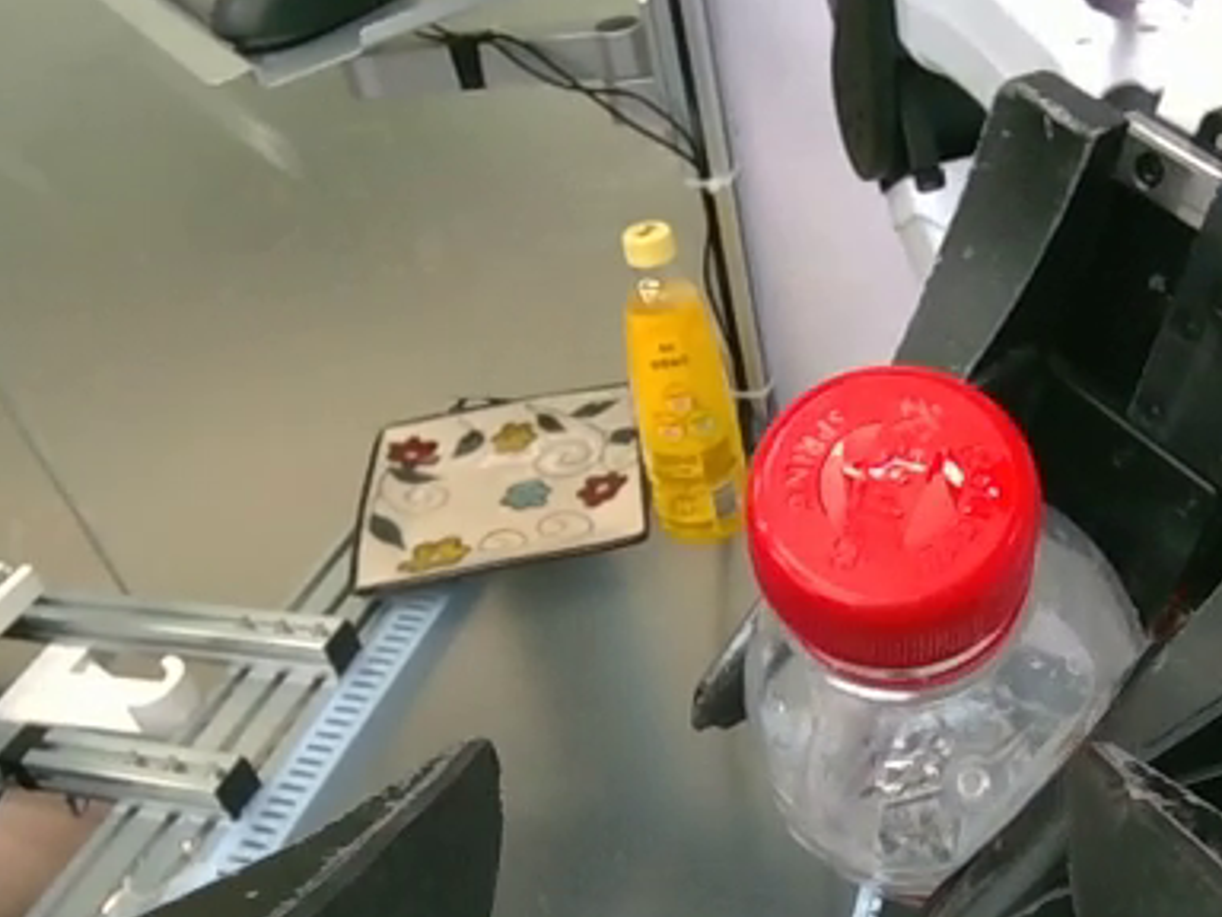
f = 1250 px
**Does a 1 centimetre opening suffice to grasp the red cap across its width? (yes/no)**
No

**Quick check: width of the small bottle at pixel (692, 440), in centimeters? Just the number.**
5.9

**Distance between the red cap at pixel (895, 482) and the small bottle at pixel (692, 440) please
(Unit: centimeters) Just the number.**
69.6

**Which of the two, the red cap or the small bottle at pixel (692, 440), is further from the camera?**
small bottle

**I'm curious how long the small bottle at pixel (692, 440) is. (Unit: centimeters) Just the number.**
21.9

